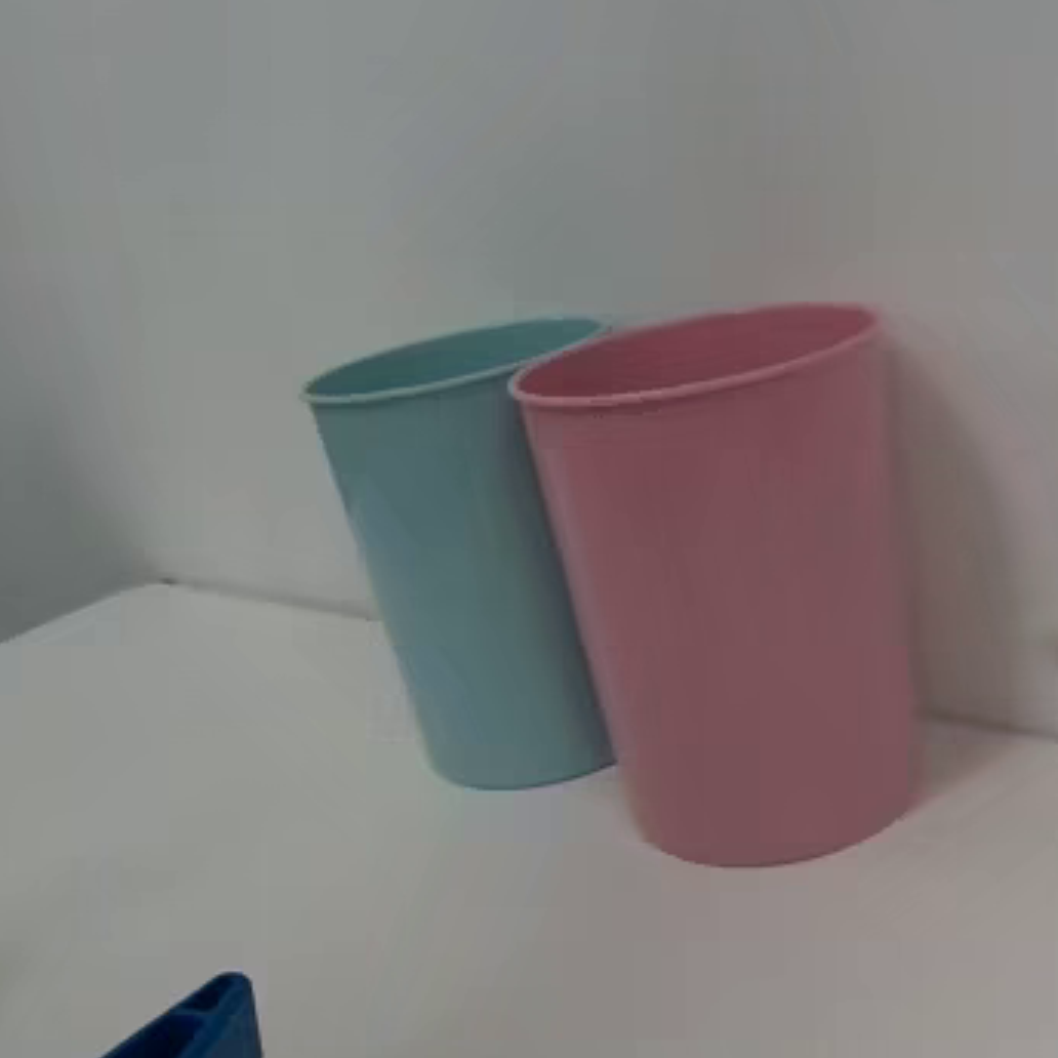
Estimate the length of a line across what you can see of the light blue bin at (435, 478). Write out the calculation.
Real span ≈ 25.7 cm
Edge pixels: (454, 335), (461, 781)
Apparent span = √((461 - 454)² + (781 - 335)²) = 446 px
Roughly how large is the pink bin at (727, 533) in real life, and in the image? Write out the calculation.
Real span ≈ 26.9 cm
Edge pixels: (692, 316), (749, 861)
Apparent span = √((749 - 692)² + (861 - 316)²) = 548 px
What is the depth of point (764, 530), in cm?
48.3
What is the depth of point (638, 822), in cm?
60.1
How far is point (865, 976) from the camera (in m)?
0.473
